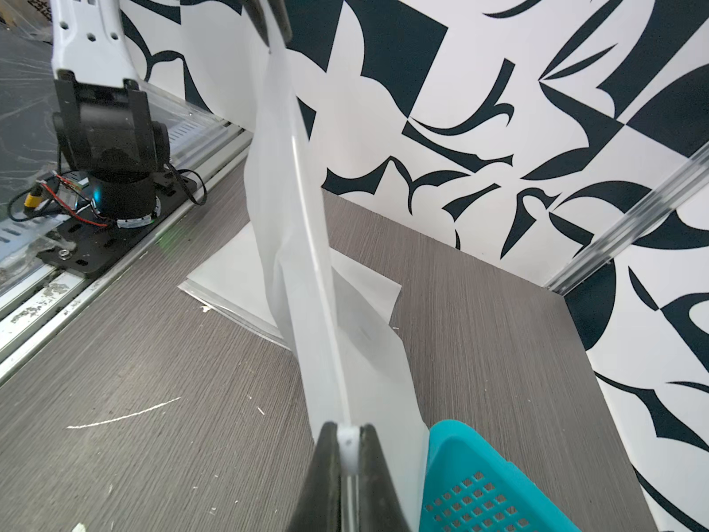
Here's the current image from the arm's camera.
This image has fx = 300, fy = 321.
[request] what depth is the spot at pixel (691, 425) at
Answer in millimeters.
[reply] Maybe 390 millimeters.
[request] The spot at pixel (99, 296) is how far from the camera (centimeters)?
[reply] It's about 31.7 centimeters away.
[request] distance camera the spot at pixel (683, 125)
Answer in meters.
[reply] Its depth is about 0.465 meters.
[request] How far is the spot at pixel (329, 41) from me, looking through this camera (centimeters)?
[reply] Somewhere near 50.5 centimeters.
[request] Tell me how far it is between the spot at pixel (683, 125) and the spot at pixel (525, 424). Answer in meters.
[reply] Roughly 0.507 meters in a straight line.
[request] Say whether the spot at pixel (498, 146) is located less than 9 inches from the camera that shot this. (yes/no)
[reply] no
